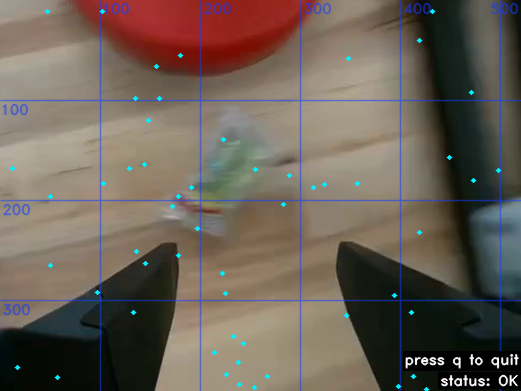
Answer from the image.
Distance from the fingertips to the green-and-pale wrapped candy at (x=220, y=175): 9.4 centimeters.
